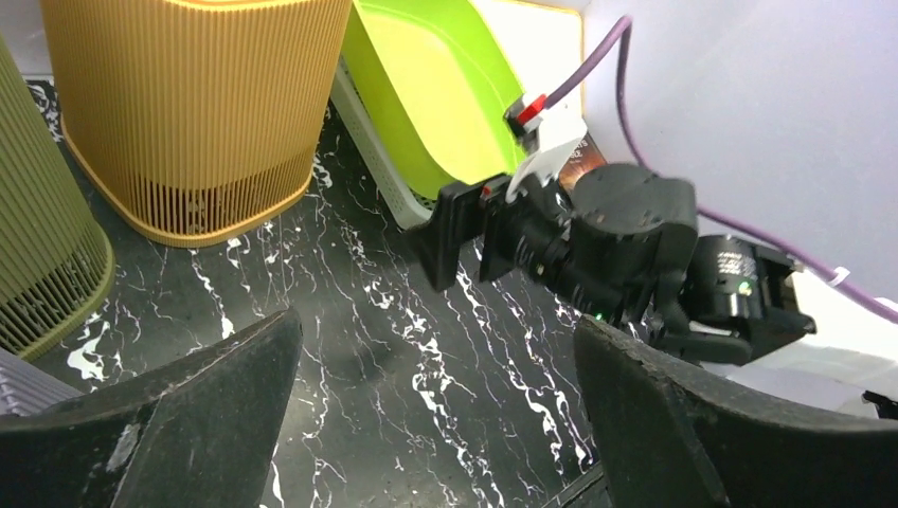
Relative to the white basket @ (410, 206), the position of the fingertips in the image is lower.
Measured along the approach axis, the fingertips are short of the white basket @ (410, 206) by 326 mm.
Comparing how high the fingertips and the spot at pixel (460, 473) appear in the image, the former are higher.
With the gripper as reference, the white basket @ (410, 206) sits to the left.
